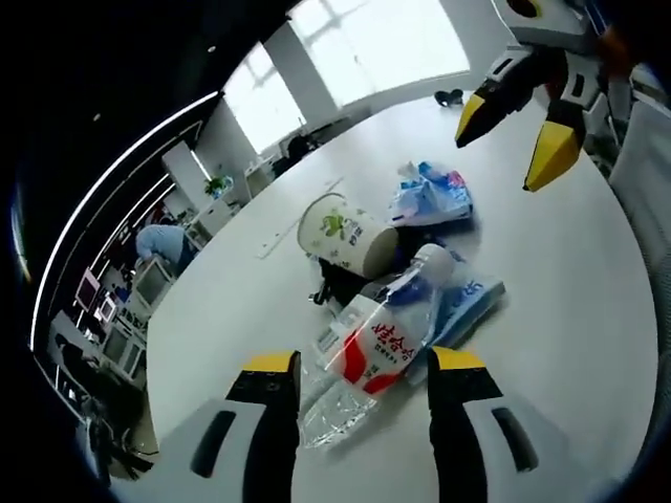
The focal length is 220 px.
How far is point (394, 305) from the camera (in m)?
0.137
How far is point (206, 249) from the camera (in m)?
0.727
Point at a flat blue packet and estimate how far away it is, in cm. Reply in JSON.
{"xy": [469, 304], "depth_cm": 14.7}
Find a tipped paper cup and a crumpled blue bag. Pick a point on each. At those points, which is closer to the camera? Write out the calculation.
Tipped paper cup: at (345, 233), depth ≈ 19.2 cm
Crumpled blue bag: at (430, 196), depth ≈ 21.5 cm
Compare the depths: 19.2 < 21.5
Answer: tipped paper cup
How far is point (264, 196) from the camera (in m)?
0.822
